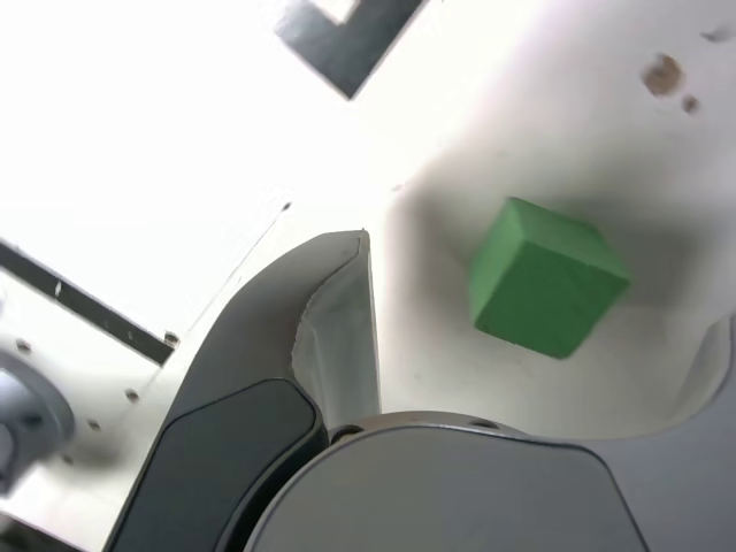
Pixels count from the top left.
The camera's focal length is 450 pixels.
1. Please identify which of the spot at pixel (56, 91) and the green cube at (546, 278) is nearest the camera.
The green cube at (546, 278).
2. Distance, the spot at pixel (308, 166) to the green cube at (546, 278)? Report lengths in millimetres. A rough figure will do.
102 mm.
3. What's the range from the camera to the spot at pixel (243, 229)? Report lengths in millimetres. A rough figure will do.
205 mm.
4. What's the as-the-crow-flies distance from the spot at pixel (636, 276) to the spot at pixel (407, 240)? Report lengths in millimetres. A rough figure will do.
98 mm.
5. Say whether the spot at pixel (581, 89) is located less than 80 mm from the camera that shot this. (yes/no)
No.
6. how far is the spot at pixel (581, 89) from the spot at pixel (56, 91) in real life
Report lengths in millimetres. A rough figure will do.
205 mm.
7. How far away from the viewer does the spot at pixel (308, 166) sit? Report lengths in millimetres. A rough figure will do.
185 mm.
